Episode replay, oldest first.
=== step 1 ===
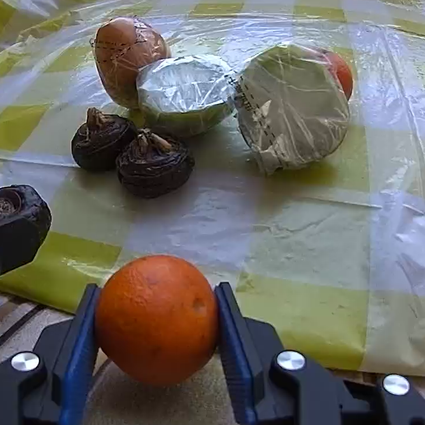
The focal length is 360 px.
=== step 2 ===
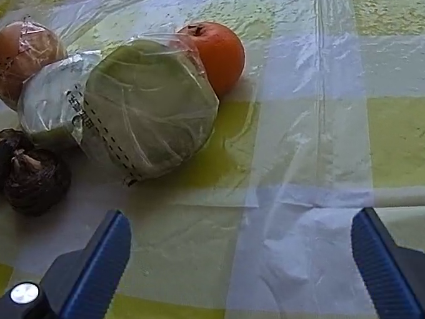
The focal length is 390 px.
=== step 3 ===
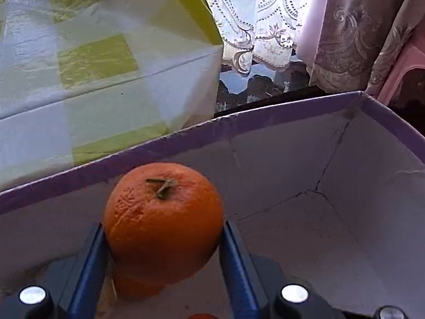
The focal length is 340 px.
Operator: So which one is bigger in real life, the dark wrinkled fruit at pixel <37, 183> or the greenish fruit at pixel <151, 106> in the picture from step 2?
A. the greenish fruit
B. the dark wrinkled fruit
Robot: A
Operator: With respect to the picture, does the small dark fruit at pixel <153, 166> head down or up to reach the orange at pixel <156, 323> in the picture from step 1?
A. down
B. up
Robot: A
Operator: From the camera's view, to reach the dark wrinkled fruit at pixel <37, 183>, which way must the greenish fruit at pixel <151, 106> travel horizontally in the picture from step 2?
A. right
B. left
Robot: B
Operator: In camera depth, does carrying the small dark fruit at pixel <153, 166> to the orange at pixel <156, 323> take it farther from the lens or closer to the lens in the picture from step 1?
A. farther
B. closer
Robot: B
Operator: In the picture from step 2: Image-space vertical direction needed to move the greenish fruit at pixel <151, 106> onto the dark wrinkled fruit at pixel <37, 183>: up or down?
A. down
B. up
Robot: A
